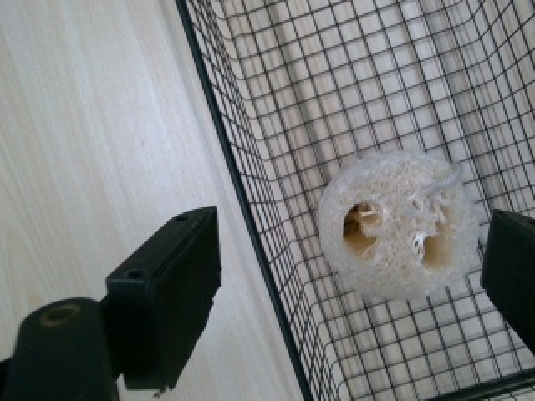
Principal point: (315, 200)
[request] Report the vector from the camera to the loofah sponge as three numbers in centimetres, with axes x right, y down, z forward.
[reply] (3.3, 0.8, 14.2)
